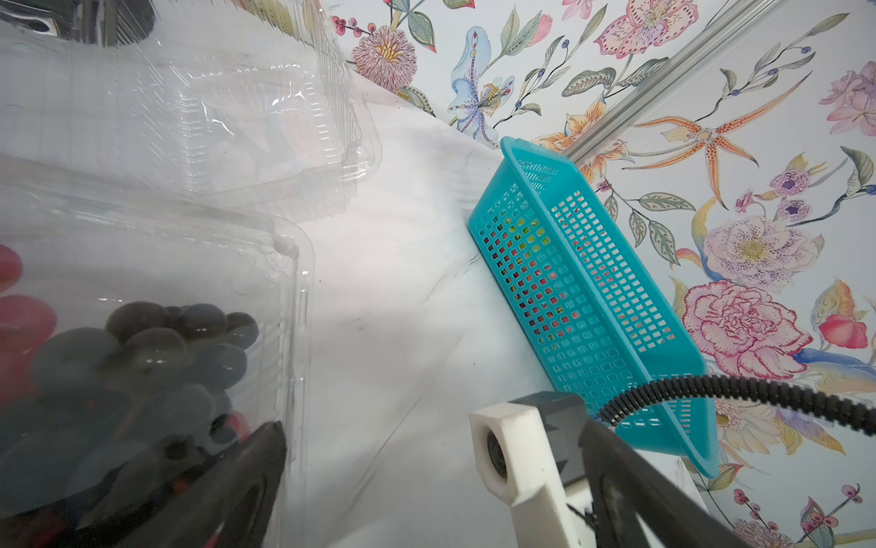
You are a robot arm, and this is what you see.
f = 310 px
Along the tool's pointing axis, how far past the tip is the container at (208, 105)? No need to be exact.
Along where the gripper points, the separation between its tips and the container at (208, 105) is 20 cm.
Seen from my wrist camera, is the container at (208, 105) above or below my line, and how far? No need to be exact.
In the tool frame, the up-or-down offset from the tool line to the container at (208, 105) is 9 cm up.
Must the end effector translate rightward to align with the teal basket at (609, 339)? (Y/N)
Y
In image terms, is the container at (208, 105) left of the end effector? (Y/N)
Y
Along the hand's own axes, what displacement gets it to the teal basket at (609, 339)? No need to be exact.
Measured from the fingertips in the gripper frame, the teal basket at (609, 339) lies 16 cm right, 9 cm down and 16 cm forward.
